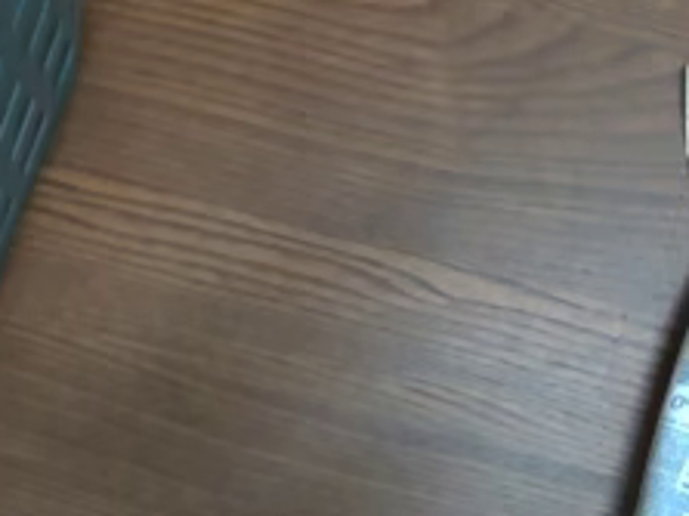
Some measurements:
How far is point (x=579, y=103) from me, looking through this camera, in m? 0.452 m
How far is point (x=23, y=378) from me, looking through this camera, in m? 0.441 m
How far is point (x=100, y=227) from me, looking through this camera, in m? 0.451 m
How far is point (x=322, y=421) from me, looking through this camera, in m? 0.434 m
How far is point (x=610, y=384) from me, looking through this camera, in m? 0.431 m
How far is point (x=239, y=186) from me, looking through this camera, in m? 0.451 m
